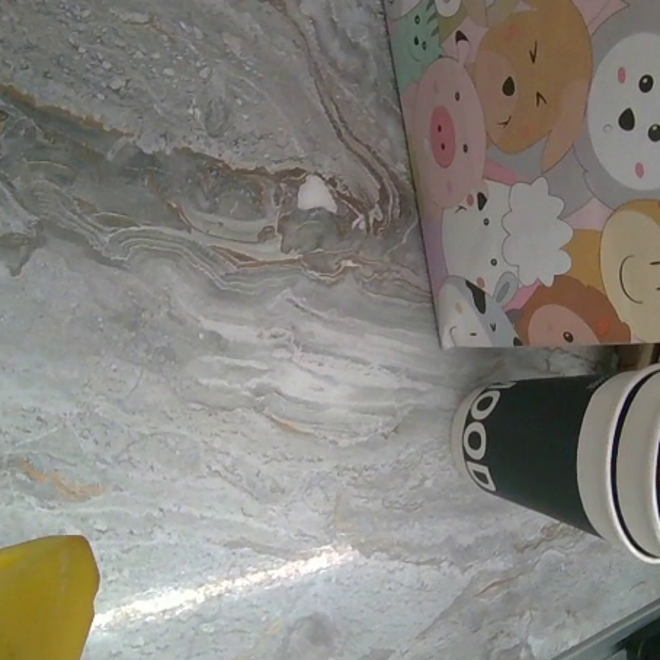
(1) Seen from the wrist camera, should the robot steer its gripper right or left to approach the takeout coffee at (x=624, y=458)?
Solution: right
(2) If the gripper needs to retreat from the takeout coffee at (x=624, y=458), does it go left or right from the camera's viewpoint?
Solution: left
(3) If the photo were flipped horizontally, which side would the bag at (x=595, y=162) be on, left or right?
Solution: left
